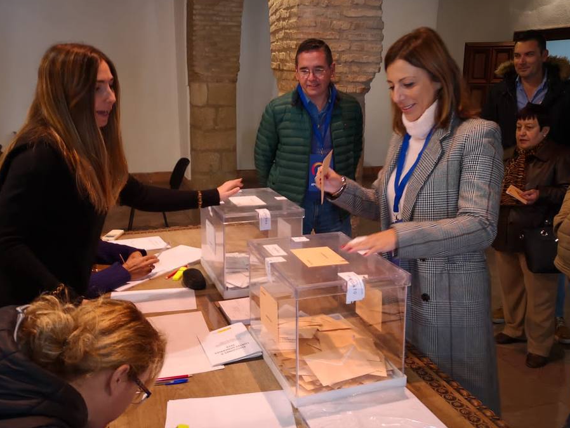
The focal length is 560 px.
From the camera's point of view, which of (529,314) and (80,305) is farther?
(529,314)

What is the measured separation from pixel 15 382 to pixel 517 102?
3365 millimetres

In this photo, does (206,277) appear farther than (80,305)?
Yes

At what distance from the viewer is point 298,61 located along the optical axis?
2954mm

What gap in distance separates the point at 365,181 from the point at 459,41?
2.58m

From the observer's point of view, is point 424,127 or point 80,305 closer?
point 80,305

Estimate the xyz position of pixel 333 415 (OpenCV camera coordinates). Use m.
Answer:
(0.11, 0.47, 1.30)

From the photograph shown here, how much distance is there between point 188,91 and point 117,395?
6977 mm

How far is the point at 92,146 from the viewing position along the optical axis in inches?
66.2

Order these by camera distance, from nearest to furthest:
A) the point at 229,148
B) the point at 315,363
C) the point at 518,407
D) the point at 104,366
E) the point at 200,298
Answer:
the point at 104,366, the point at 315,363, the point at 200,298, the point at 518,407, the point at 229,148

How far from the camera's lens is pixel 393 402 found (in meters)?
1.35

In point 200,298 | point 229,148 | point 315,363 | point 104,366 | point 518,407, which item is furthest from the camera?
point 229,148

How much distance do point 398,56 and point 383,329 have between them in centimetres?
79

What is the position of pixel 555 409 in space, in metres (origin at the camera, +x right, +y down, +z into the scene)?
(1.38, 1.00, 2.83)

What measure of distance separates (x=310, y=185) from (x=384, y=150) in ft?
22.2

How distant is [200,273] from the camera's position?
2.14 m

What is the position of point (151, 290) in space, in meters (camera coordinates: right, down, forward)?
(-0.49, 0.28, 2.08)

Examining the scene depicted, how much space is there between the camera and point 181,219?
675 centimetres

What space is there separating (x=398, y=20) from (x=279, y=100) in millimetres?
6665

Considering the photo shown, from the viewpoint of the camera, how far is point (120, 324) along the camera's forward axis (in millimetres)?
1048

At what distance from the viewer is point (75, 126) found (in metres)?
1.64

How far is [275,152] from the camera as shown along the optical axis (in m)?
3.25

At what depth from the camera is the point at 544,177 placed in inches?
119
